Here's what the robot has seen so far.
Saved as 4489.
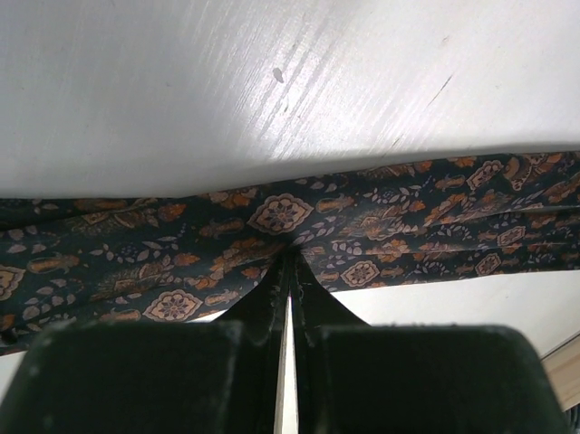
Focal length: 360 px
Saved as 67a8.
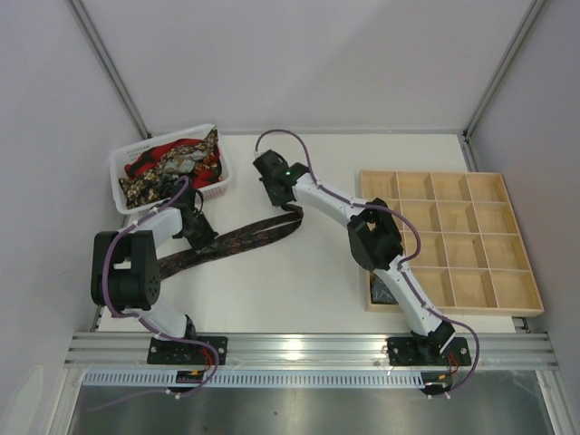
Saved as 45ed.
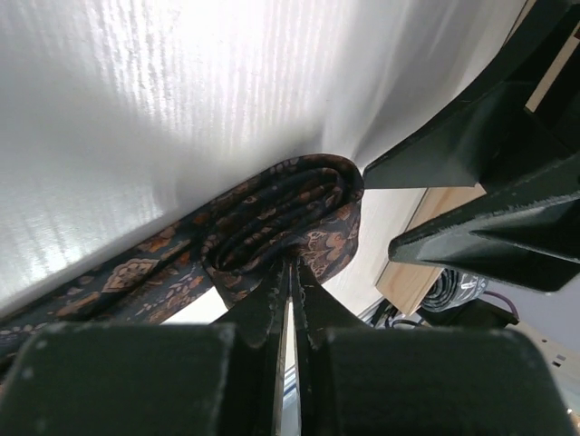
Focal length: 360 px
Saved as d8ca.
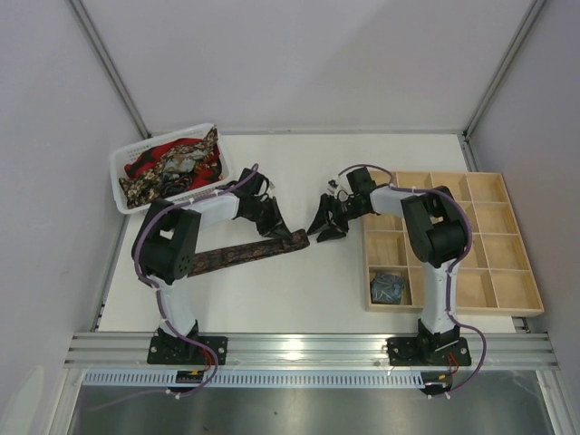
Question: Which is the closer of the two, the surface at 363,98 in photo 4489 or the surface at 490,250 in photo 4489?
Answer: The surface at 363,98 in photo 4489

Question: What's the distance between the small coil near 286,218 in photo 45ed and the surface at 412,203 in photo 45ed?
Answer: 21.3 cm

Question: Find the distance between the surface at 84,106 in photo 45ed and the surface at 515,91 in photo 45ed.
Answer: 17.7 cm

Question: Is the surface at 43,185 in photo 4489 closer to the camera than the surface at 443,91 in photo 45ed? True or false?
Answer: True

